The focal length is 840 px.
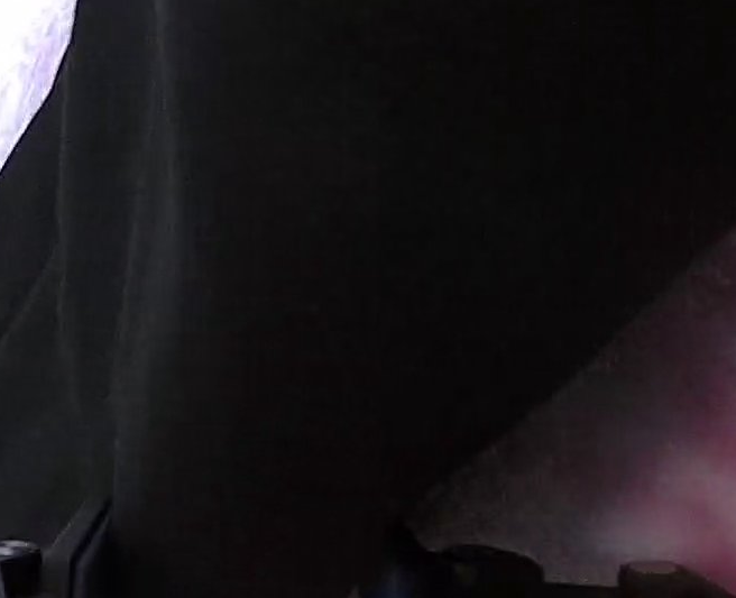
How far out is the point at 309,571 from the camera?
0.119m

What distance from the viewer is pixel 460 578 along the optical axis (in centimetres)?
10.1

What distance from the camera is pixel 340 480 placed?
0.114 m

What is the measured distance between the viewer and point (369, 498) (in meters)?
0.115

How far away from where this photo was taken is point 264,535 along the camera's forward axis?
0.383 feet
